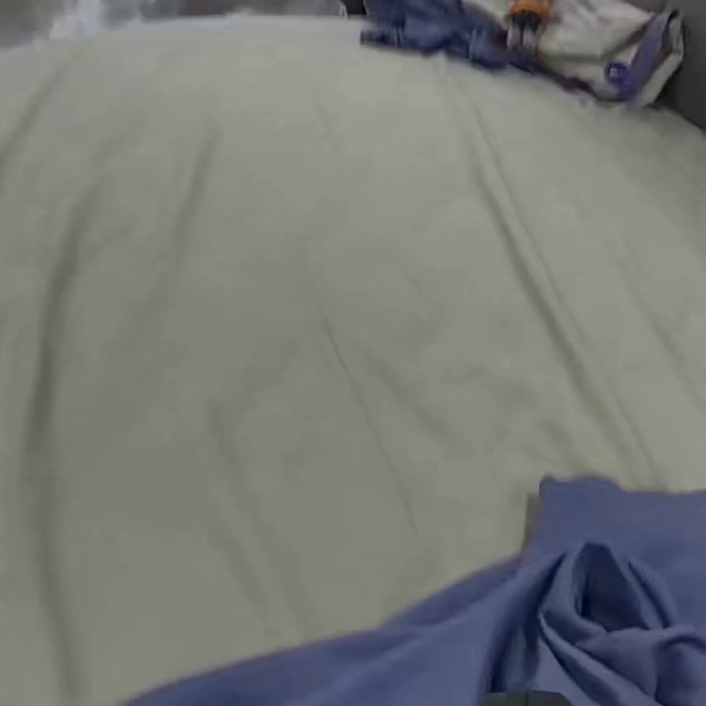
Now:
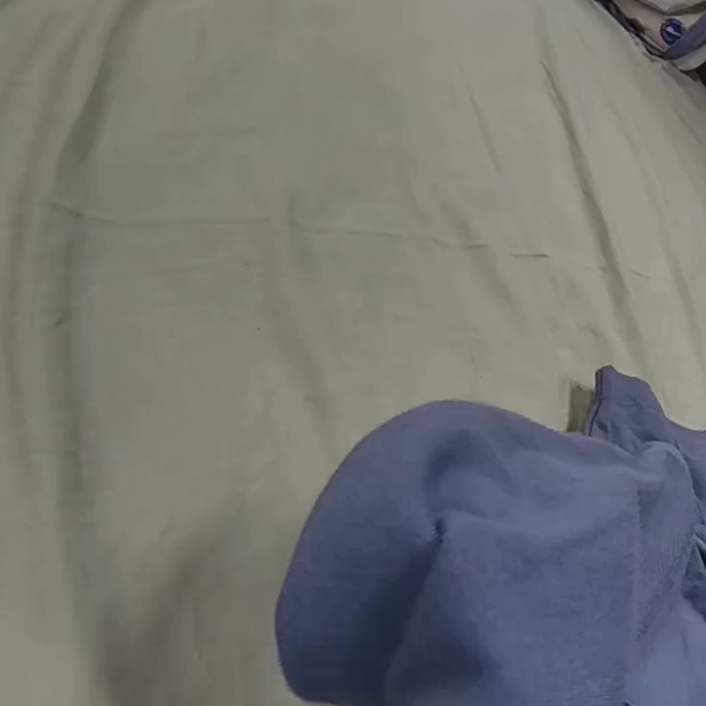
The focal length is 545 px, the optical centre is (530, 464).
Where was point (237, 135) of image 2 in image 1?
[163, 366]
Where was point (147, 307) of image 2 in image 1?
[109, 538]
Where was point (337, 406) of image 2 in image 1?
[272, 584]
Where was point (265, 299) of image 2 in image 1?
[200, 506]
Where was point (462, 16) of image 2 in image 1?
[375, 156]
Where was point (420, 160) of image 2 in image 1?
[335, 324]
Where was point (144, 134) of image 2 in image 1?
[89, 391]
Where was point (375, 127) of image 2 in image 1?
[288, 308]
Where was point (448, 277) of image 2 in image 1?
[372, 429]
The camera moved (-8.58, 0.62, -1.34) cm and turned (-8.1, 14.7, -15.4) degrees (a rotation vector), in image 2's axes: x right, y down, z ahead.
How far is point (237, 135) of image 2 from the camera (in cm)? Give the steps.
In image 1: (163, 366)
Lens distortion: too large to triangulate
Depth by eye ≈ 17.5 cm
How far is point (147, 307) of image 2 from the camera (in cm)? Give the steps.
In image 1: (109, 538)
Lens distortion: too large to triangulate
Depth by eye ≈ 13.9 cm
